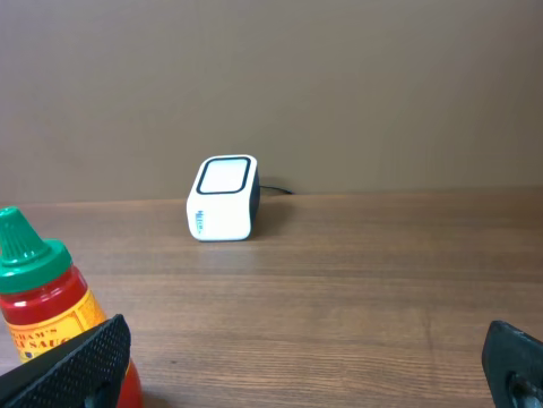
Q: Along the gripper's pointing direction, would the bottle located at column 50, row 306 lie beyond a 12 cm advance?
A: no
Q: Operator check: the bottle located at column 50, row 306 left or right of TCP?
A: left
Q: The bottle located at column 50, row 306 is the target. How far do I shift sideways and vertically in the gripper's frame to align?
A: left 14.9 cm; down 7.1 cm
